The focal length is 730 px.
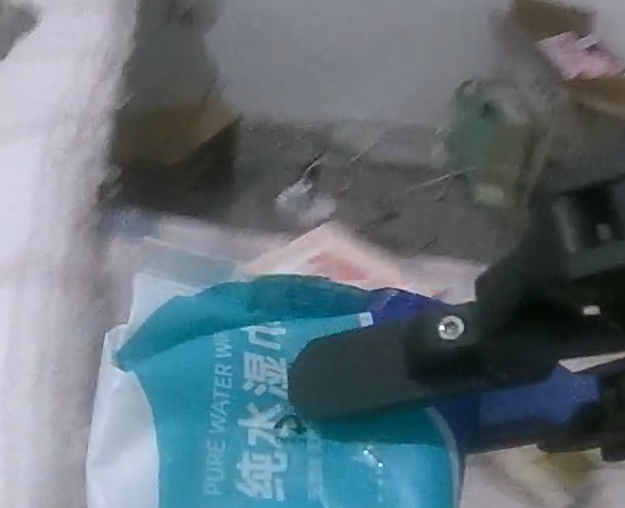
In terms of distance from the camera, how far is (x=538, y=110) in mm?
1741

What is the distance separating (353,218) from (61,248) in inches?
46.01

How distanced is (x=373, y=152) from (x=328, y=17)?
1.241ft

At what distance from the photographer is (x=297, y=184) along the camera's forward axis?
1.560 m

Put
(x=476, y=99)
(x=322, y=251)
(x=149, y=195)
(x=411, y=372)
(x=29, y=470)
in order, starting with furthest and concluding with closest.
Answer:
1. (x=476, y=99)
2. (x=149, y=195)
3. (x=322, y=251)
4. (x=29, y=470)
5. (x=411, y=372)

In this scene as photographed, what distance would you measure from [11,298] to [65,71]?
0.422 meters

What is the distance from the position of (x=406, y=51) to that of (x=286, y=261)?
153.7 cm

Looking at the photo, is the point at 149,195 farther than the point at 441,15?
No

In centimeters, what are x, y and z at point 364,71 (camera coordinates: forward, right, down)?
(192.6, 14.3, -50.1)

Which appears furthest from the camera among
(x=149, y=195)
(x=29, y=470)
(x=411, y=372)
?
(x=149, y=195)

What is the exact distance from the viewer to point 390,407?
12.4 centimetres

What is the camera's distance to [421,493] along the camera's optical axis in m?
0.125

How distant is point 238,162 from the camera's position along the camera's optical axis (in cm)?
170.9

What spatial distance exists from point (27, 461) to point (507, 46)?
5.928 ft

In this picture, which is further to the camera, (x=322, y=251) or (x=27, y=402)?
(x=322, y=251)

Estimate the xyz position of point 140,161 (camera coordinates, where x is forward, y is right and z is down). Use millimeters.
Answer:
(1368, -328, -185)

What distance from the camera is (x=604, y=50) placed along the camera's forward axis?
1789mm

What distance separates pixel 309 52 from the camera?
188.2 cm

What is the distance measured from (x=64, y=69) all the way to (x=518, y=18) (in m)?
1.455

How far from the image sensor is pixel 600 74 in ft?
5.442

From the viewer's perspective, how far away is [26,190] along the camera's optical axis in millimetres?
515

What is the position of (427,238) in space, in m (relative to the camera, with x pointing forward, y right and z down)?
(1.599, 0.256, -0.039)
